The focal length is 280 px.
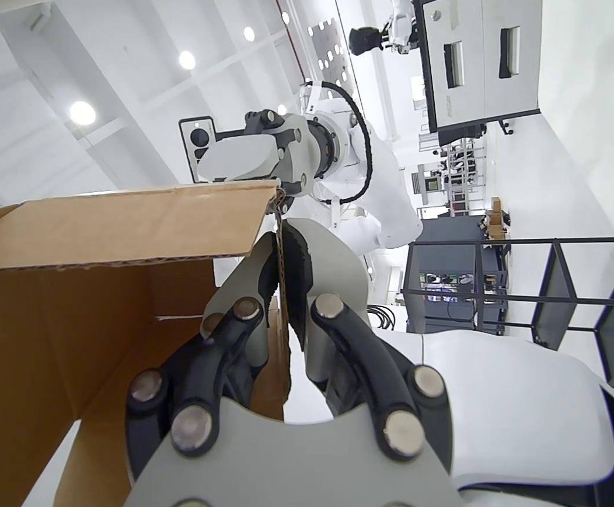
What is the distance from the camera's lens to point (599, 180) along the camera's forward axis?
30.9cm

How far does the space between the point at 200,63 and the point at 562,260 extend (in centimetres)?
565.0

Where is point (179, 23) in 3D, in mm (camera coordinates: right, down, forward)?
(-2128, -3783, 4286)

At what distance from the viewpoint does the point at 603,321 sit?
5.545 ft

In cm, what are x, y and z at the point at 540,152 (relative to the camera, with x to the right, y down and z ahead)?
(248.3, -106.3, 284.0)

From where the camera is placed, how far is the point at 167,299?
23.5cm

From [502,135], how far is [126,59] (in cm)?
605.7

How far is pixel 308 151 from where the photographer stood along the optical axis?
253 mm

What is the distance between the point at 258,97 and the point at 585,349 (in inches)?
245.62

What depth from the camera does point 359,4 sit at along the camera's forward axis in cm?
580.3

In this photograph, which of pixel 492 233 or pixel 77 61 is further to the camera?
pixel 492 233

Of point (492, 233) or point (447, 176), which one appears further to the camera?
point (447, 176)

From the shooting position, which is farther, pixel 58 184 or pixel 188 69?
pixel 188 69

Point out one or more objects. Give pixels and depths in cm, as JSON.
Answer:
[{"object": "corrugated carton", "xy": [57, 315], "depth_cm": 14.6}]

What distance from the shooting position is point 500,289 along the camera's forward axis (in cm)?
497.0

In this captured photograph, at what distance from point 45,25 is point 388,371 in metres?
5.693

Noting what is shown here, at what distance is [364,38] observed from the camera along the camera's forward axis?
175.3cm

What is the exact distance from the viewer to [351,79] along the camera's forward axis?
684.6 cm
